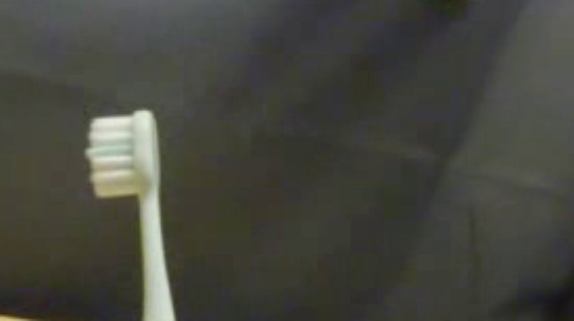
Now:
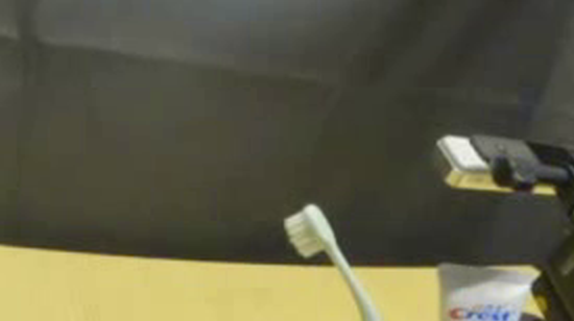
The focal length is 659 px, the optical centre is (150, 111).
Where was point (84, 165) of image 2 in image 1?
out of view
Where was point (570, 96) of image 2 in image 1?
[491, 154]
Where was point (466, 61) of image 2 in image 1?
[359, 99]
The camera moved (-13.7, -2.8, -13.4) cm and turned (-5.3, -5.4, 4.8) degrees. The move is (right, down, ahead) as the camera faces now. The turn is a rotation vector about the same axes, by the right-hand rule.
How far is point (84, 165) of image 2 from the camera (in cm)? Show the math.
In image 1: out of view, so can't triangulate
Depth by eye ≈ 74.5 cm
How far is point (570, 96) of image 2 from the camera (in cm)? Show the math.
In image 1: (491, 154)
Lens distortion: too large to triangulate
Depth by eye ≈ 85.8 cm
